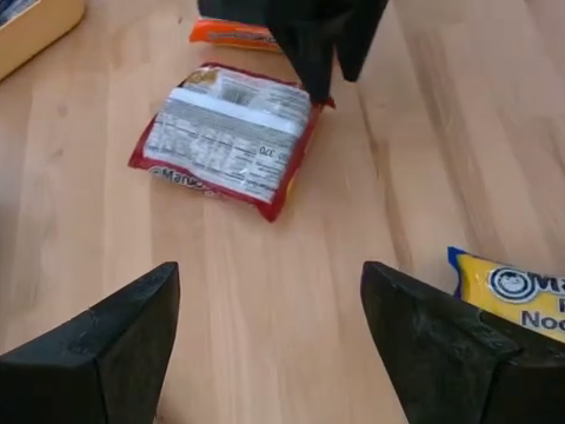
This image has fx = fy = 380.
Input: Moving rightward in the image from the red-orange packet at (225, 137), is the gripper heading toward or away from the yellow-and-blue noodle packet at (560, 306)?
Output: toward
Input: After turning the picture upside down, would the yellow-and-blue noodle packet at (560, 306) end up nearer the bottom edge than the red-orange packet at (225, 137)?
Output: no
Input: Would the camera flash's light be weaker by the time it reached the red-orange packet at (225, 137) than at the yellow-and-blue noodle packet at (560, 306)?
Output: yes
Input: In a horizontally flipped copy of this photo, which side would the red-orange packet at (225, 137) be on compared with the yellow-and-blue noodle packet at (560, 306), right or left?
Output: right
